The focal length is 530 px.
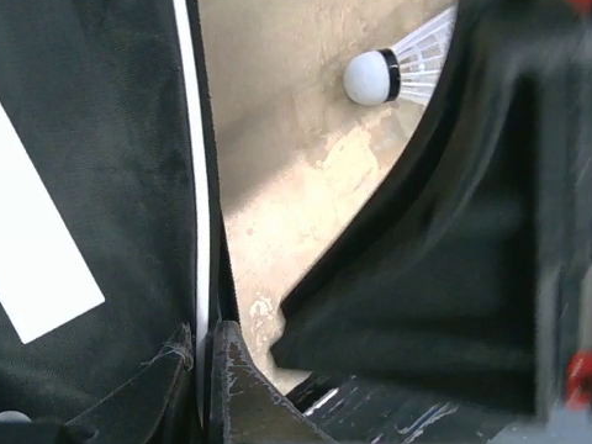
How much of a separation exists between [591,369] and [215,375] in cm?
8.7

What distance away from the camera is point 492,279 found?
0.405 feet

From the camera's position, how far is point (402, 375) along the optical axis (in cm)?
15.1

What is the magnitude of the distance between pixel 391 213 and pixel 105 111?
108 mm

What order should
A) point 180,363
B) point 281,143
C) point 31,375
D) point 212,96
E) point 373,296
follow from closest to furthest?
point 180,363 < point 373,296 < point 31,375 < point 212,96 < point 281,143

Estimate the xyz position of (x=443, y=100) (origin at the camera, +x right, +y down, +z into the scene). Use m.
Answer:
(0.036, -0.030, 0.138)

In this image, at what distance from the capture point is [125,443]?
0.068 m

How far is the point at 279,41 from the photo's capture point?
0.266 meters

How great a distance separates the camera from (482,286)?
0.412ft

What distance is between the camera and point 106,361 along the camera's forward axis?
18.2 cm

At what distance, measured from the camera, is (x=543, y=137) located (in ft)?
0.315

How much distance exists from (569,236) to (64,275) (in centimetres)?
15.3

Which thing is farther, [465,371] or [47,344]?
[47,344]

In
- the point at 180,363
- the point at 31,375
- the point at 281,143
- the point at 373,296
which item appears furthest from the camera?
the point at 281,143

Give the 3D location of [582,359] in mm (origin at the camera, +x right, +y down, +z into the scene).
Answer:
(65, 31, 126)

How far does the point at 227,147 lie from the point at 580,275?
17.9 centimetres

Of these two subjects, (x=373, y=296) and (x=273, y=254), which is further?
(x=273, y=254)

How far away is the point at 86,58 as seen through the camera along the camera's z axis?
0.603 feet

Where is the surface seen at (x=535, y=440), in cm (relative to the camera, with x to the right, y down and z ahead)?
(17.0, 15.6, 38.8)

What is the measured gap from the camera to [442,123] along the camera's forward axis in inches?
5.41

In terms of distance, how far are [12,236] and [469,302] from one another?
14.7 centimetres

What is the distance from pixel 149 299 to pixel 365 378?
82 millimetres
